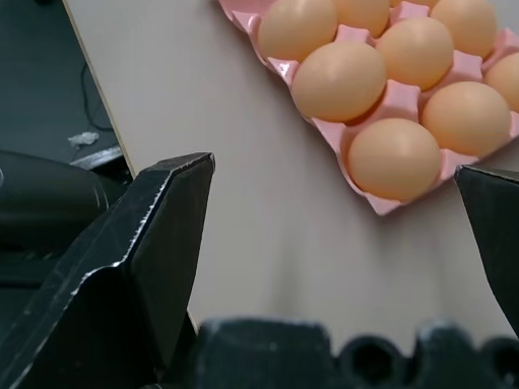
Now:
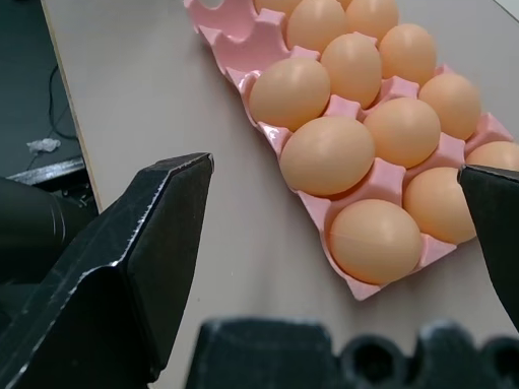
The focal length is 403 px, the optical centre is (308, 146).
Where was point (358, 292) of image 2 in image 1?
[379, 207]
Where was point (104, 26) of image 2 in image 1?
out of view
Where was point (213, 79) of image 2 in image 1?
[224, 30]
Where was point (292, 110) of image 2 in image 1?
[299, 42]
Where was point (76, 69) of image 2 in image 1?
[92, 36]
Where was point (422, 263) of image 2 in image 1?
[442, 176]
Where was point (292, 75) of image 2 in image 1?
[296, 7]
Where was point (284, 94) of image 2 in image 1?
[290, 27]
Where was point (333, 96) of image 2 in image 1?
[341, 26]
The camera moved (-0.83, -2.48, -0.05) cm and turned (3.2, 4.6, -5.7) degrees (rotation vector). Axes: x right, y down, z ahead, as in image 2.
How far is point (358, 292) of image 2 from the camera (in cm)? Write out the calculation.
Match in image 1: (379, 207)
Lens distortion: small
Without the rotation = (379, 207) rotated by (-3.2, -4.6, 5.7) degrees = (339, 235)
Disparity in y = 235 - 292 = -57 px
Pixels from centre = 235 - 146 = 89 px
Depth = (focal length × move down - pixels from centre × move ahead) / disparity = (403 × (-2.48) - 89 × (-0.05)) / (-57) = (-999.44 - (-4.45)) / (-57) = -994.99 / (-57) = 17.5 cm
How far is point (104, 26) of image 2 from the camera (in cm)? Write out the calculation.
Match in image 1: out of view, so can't triangulate
Depth ≈ 29.7 cm
